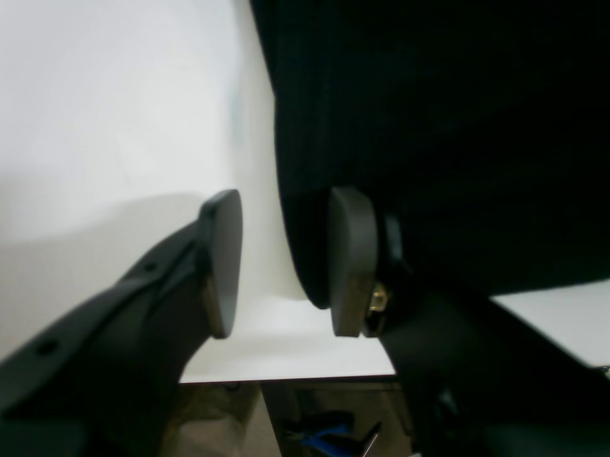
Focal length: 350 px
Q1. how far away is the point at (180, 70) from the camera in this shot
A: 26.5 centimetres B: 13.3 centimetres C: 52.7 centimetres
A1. B

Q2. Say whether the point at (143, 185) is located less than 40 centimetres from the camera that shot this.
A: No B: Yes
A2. B

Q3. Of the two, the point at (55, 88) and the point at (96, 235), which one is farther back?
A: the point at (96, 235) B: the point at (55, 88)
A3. A

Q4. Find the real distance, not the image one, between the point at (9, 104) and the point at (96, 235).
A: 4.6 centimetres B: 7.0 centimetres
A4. B

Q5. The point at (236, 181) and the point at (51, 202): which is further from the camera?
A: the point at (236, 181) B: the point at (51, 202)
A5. B

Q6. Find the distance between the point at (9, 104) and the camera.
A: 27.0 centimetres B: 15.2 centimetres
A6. B

